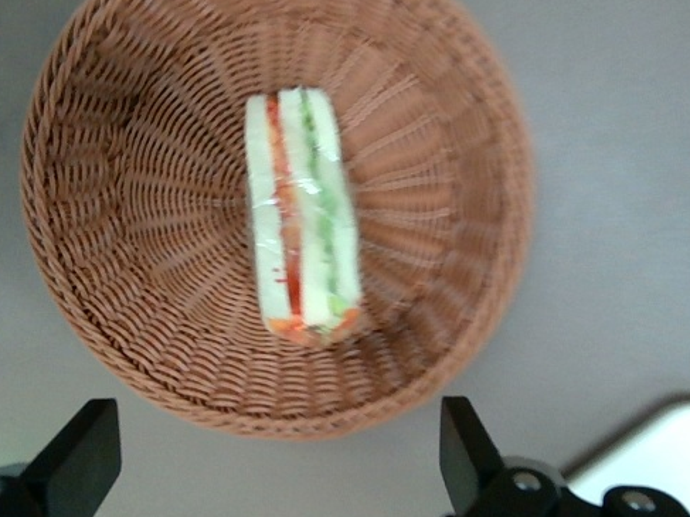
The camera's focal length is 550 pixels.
> Smaller in real life: the sandwich or the basket at (75,118)?
sandwich
> Horizontal direction for moving the basket at (75,118) to the sandwich? (left/right)
right
> Relative to the photo, should the sandwich be pushed down or up so it arrives at the basket at (75,118)?
up
